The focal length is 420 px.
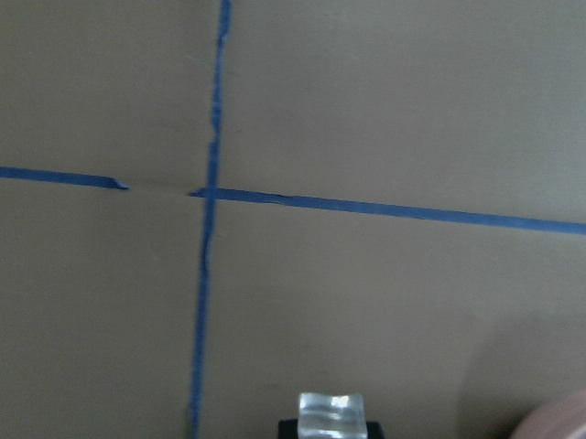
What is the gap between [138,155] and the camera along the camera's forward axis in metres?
0.38

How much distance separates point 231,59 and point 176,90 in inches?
2.20

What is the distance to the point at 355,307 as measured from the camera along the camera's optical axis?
38.7 centimetres

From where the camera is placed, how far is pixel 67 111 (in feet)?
1.24

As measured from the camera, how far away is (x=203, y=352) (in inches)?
15.26

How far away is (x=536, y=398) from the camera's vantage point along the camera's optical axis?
1.283 feet

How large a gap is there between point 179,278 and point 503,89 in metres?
0.34

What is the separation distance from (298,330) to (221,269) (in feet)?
0.29

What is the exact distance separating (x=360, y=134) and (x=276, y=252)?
13.0 centimetres

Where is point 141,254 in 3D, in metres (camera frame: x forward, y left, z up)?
(0.384, 0.138, -0.033)

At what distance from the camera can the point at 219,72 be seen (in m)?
0.38

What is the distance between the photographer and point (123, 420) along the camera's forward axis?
0.39 meters

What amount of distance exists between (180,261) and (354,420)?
10.26 inches

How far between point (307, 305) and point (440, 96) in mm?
224

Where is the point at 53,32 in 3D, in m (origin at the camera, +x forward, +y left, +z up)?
(0.374, 0.214, 0.165)

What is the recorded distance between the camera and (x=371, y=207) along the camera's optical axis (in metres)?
0.38

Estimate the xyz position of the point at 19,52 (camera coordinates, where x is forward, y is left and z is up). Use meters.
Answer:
(0.375, 0.244, 0.148)

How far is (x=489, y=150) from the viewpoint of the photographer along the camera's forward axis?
0.38m
